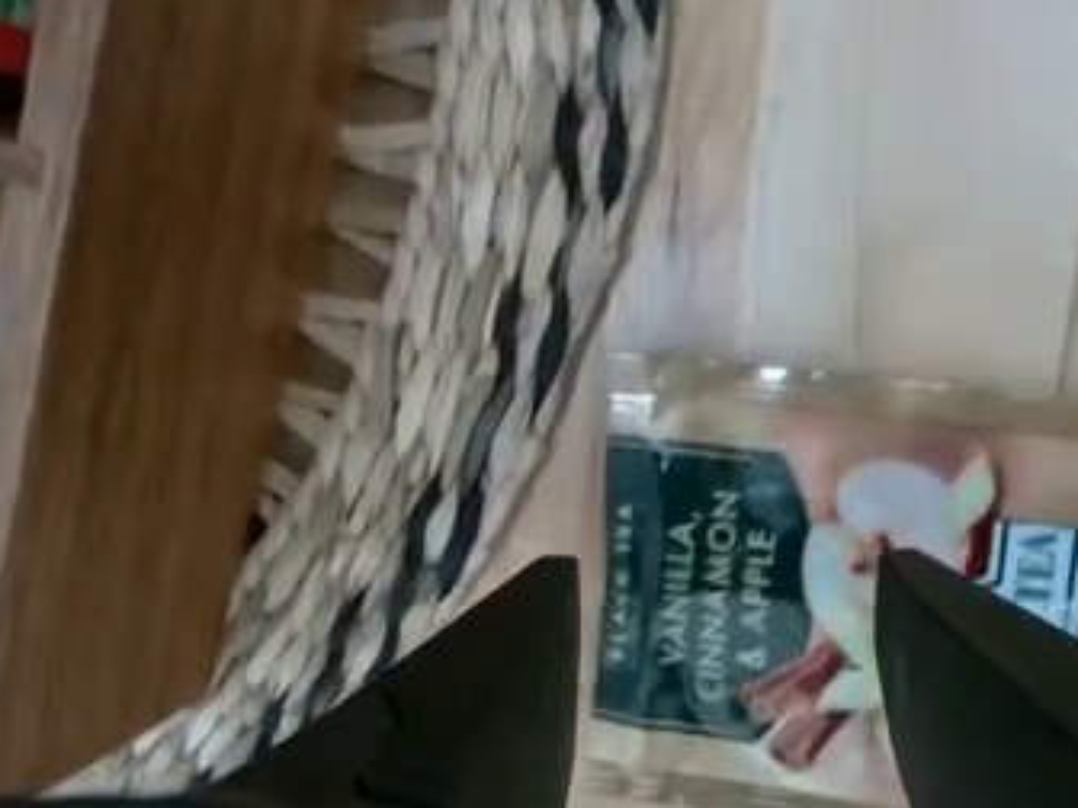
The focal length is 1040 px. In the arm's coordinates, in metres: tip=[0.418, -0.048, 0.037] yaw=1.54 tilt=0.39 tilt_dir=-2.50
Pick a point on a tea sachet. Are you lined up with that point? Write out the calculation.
Tea sachet: at (723, 581)
Going straight down, the gripper lands at: (776, 550)
Offset right in the image ~ -0.008 m
Offset up in the image ~ -0.005 m
Image right, in the arm's axes = (cos(yaw), sin(yaw)) = (cos(1.54), sin(1.54)) = (0.031, 1.000)
Image up, in the arm's axes = (-sin(yaw), cos(yaw)) = (-1.000, 0.031)
Move = offset right * image right + offset up * image up = -0.008 * (0.031, 1.000) + (-0.005) * (-1.000, 0.031) = (0.005, -0.008) m
Target = tip + move = (0.418, -0.048) + (0.005, -0.008) = (0.423, -0.056) m
Distance to move = sqrt(0.005**2 + (-0.008)**2) = 0.009 m
Lined up (within 0.02 m)? 0.009 < 0.02, so yes
